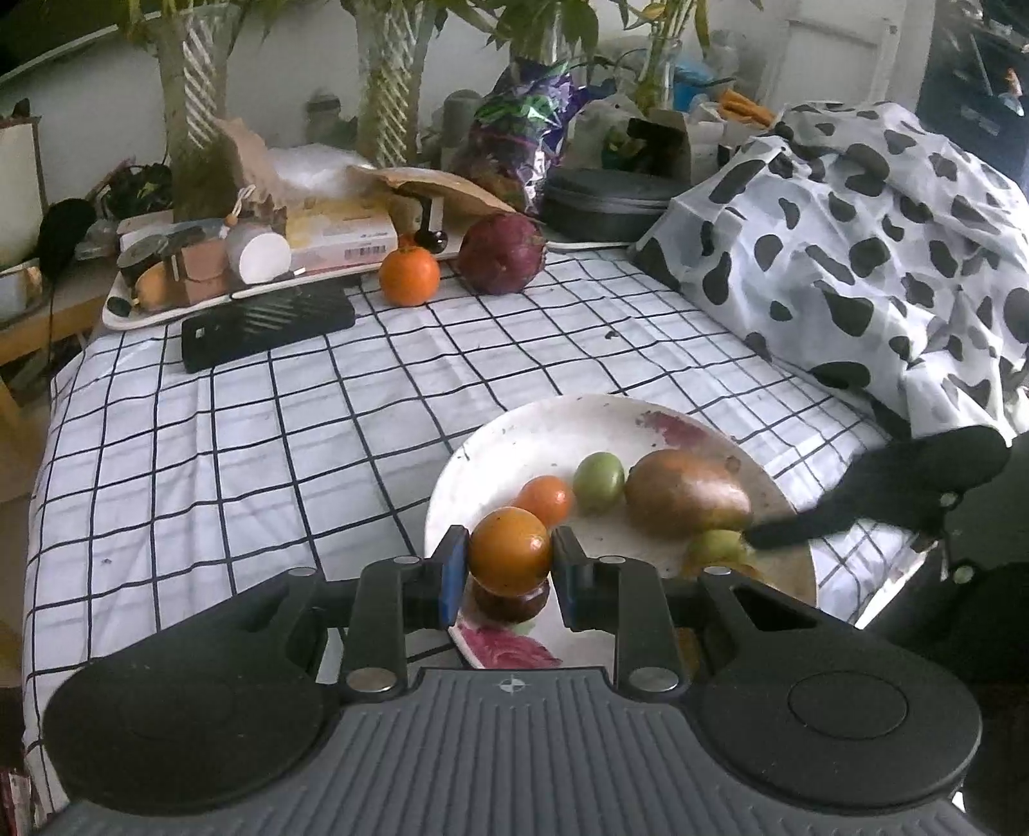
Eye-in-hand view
[request] Would the dark red fruit located at column 502, row 253 lead if the brown-green mango and the dark red fruit located at column 502, row 253 got reeled in toward the camera together?
[reply] no
[request] Taking min over x of the image's centre point and the brown-green mango, which would be picked, the centre or the object?
[reply] the centre
[request] Is the sign of range_to(the dark red fruit located at column 502, row 253) minus range_to(the brown-green mango) positive or negative?
[reply] positive
[request] If the picture were mirrored top-to-bottom, would the brown-green mango then sit nearer the top edge than the dark red fruit located at column 502, row 253?
[reply] yes
